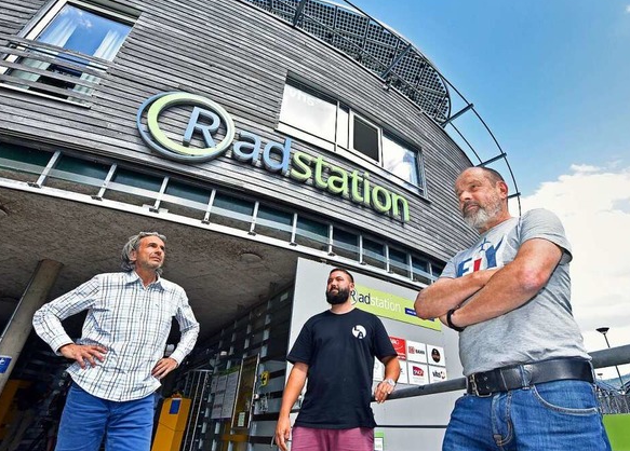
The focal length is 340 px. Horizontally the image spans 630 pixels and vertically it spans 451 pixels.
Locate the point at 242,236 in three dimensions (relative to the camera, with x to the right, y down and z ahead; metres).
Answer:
(-1.13, 0.18, 5.23)

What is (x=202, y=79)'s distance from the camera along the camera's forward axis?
20.2ft

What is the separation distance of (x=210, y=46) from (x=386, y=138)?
14.6 feet

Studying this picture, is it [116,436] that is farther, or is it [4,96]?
[4,96]

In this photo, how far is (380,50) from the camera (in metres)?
11.4

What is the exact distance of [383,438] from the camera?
16.4 feet

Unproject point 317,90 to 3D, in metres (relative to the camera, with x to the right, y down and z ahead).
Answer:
(0.04, -3.03, 7.62)

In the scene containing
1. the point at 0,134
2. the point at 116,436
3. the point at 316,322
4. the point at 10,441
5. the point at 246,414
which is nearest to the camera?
the point at 116,436

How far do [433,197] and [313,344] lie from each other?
704 centimetres

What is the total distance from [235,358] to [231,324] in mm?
1291

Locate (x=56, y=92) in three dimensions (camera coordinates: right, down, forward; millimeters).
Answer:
(-3911, -2019, 5054)

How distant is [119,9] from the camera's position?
258 inches

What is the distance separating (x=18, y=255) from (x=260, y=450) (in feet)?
18.3

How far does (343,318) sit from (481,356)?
118 cm

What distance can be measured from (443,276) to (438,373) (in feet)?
17.5

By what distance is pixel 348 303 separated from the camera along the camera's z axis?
2420 millimetres

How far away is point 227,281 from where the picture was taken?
22.0 ft

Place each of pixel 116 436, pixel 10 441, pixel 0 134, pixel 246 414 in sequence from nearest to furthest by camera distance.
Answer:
1. pixel 116 436
2. pixel 0 134
3. pixel 246 414
4. pixel 10 441

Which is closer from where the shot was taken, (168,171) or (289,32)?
(168,171)

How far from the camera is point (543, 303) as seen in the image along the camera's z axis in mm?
1118

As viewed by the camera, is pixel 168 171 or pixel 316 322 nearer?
pixel 316 322

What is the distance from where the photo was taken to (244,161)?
18.7 feet

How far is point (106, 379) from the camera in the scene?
70.7 inches
